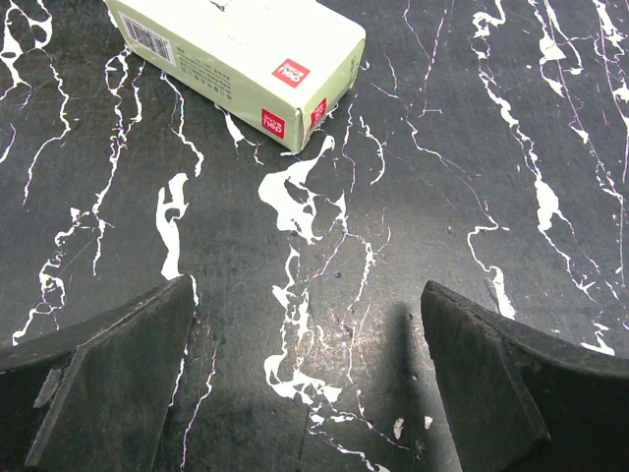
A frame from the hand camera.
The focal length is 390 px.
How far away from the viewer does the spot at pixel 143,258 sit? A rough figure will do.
around 16 centimetres
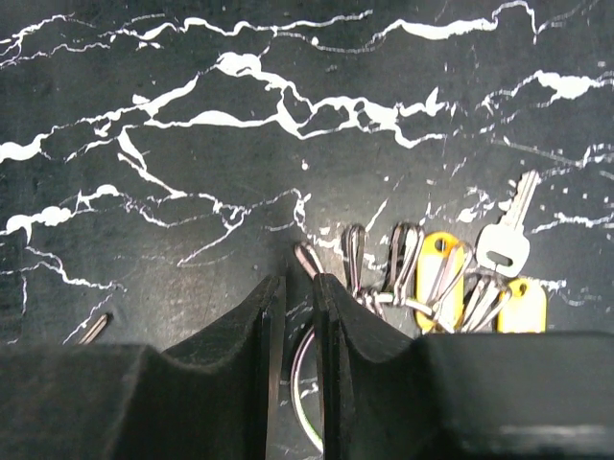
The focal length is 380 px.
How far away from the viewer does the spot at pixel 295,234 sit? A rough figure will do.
around 18 centimetres
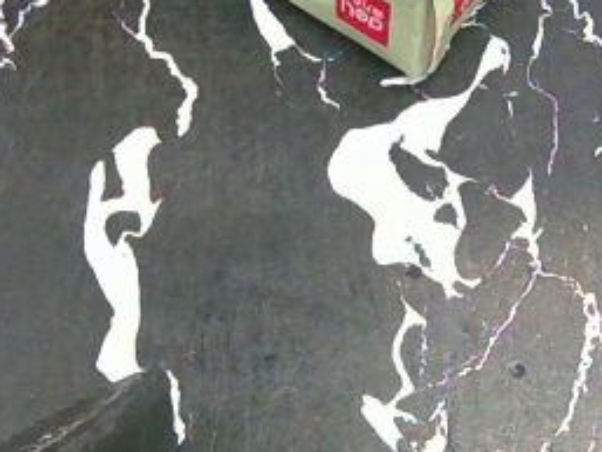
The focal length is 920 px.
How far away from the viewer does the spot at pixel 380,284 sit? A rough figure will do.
around 17 centimetres
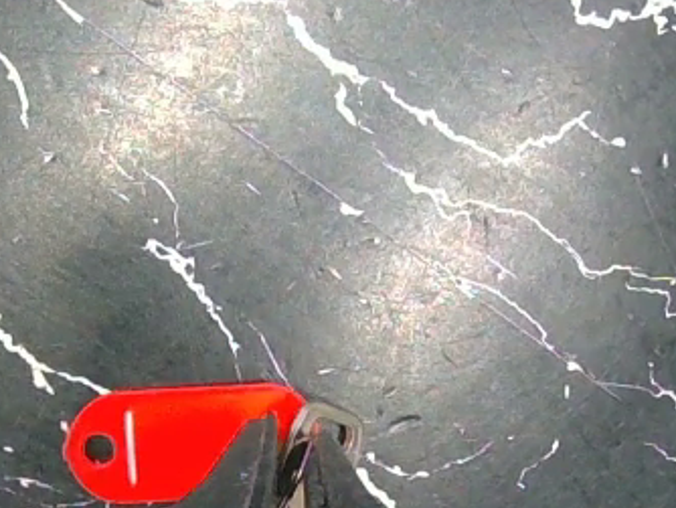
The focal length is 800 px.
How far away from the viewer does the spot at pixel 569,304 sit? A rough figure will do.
around 17 centimetres
